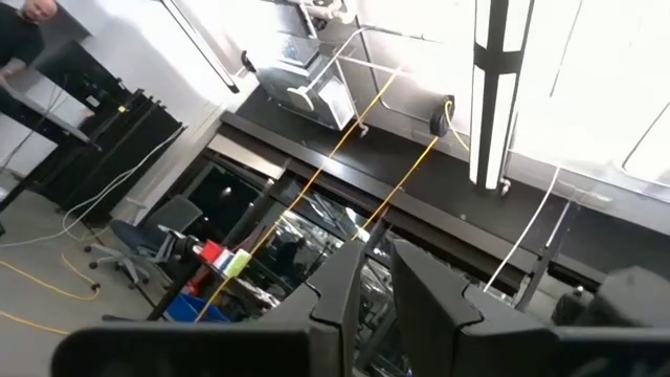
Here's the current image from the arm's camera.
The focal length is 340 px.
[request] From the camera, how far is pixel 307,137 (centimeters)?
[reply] 440.7 centimeters
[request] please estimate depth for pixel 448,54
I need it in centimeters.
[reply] 271.1 centimeters
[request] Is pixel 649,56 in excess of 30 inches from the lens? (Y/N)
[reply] Y
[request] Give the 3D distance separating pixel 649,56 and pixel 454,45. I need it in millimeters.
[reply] 1165 millimeters
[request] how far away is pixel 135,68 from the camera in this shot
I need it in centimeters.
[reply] 365.5 centimeters
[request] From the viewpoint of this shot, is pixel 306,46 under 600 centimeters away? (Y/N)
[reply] Y
